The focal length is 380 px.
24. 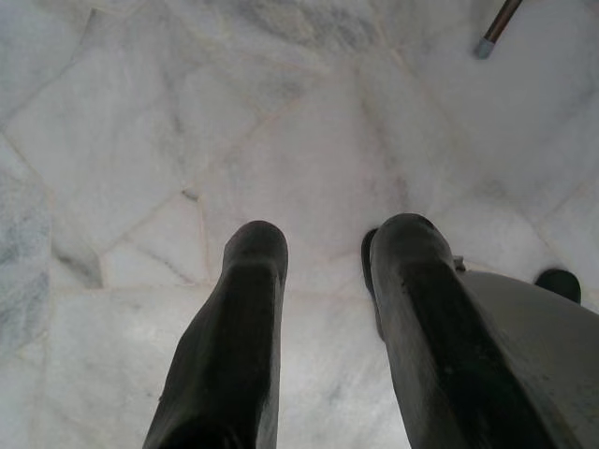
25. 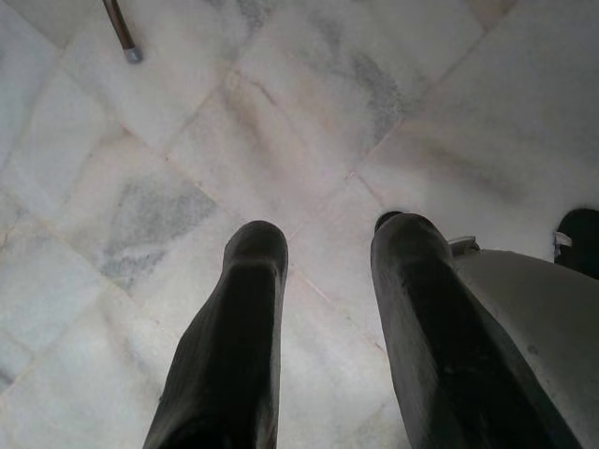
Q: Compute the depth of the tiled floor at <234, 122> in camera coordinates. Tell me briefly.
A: 62cm from the camera.
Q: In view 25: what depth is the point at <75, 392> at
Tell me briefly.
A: Around 70cm.
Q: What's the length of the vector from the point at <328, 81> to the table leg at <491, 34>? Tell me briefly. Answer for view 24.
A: That's roughly 25cm.
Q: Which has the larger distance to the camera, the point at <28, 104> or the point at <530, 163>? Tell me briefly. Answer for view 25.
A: It's the point at <28, 104>.
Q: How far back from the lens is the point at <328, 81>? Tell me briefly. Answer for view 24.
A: The point at <328, 81> sits about 62cm away.
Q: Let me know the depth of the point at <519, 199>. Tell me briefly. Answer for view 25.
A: Approximately 57cm.
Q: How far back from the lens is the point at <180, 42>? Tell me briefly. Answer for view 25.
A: Maybe 62cm.
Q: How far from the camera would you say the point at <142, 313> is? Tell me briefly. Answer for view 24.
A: Roughly 63cm.
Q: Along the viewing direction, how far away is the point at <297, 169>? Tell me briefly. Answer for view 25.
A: Estimated at 61cm.
